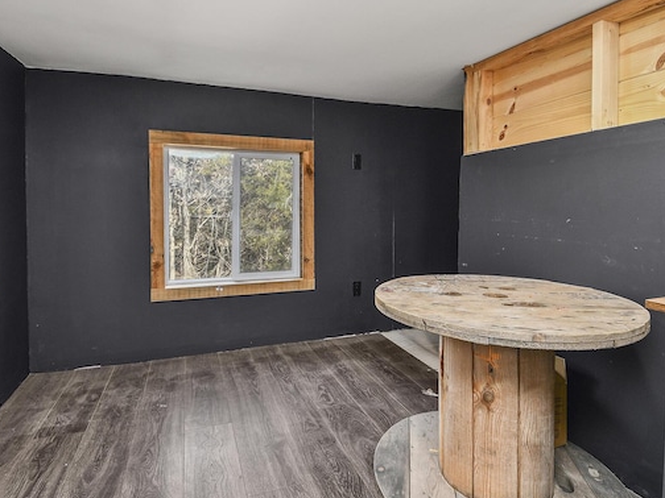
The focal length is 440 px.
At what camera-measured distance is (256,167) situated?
3.63 meters

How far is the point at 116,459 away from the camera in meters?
1.96

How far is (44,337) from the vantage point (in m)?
3.06

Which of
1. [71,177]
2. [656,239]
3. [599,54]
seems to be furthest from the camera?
[71,177]

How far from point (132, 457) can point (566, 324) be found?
188 centimetres

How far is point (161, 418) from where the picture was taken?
2364 millimetres

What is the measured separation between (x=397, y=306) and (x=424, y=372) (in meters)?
1.69

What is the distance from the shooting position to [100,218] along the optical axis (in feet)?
10.4

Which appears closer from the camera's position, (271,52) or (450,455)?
(450,455)

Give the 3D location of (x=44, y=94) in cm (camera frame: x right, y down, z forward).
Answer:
(-194, -104, 303)

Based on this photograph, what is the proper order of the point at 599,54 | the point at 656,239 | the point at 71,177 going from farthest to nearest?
the point at 71,177, the point at 599,54, the point at 656,239

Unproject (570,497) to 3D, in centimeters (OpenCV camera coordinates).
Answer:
(91, 95, 161)

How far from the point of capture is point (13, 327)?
275 centimetres

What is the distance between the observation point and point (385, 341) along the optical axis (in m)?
3.73

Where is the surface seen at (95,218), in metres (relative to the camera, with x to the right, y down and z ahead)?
(-1.68, -0.22, 3.16)

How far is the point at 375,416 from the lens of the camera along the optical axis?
234 centimetres

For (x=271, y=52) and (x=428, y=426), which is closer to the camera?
(x=428, y=426)

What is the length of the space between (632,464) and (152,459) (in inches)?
80.6

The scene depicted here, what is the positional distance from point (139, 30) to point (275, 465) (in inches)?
90.4

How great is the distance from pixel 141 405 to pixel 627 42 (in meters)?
3.11

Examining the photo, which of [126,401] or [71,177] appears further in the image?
[71,177]

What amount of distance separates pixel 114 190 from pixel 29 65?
926mm

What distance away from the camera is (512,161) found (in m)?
2.40
